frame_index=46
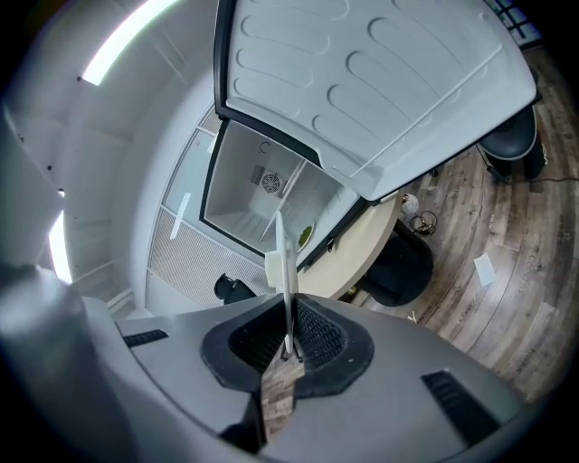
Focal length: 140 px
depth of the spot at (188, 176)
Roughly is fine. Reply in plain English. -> Along the camera's viewing axis, the spot at (188, 176) is 143 centimeters out.
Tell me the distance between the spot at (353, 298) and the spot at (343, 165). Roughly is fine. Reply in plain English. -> The actual distance between the spot at (353, 298) and the spot at (343, 165) is close to 113 centimeters.
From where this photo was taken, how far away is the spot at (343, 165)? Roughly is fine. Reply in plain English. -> The spot at (343, 165) lies at roughly 24 centimeters from the camera.
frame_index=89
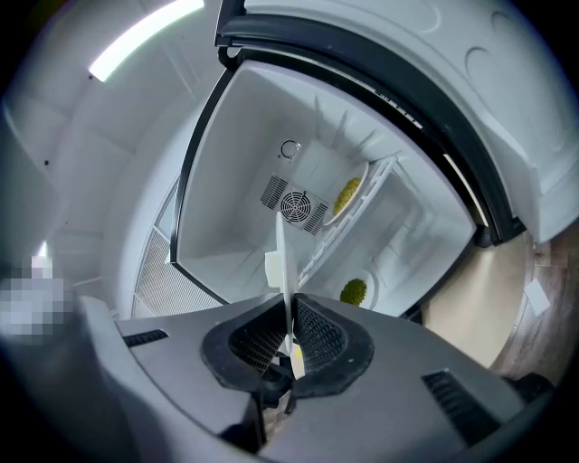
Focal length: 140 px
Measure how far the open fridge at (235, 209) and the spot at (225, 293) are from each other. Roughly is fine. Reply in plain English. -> The distance separating the open fridge at (235, 209) and the spot at (225, 293) is roughly 21 centimeters.
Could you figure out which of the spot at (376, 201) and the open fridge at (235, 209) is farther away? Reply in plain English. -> Of the pair the spot at (376, 201) and the open fridge at (235, 209), the one farther out is the open fridge at (235, 209).
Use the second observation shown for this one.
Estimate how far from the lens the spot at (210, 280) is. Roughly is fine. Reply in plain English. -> In camera coordinates, the spot at (210, 280) has a depth of 25 centimeters.
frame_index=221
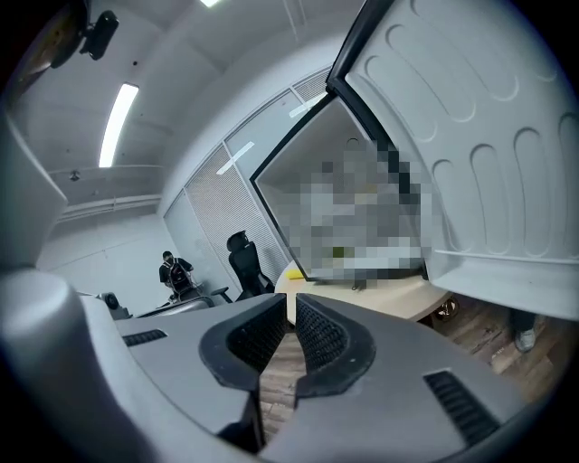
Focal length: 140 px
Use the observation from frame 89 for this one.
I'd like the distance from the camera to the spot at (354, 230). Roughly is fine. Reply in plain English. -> From the lens, the spot at (354, 230) is about 35 centimeters away.
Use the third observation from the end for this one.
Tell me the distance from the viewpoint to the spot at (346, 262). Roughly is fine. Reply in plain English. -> The distance between the lens and the spot at (346, 262) is 34 centimeters.
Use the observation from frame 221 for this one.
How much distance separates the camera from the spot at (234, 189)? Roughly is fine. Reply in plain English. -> The spot at (234, 189) sits 173 centimeters from the camera.
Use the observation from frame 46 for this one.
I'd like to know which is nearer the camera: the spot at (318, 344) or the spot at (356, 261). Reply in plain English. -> Between the spot at (356, 261) and the spot at (318, 344), the nearer to the camera turns out to be the spot at (318, 344).
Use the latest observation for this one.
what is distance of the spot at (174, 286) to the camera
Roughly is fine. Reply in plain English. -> Looking through the camera, the spot at (174, 286) is about 157 centimeters away.
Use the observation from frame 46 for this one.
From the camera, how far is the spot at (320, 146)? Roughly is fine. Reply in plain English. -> The depth of the spot at (320, 146) is 25 centimeters.
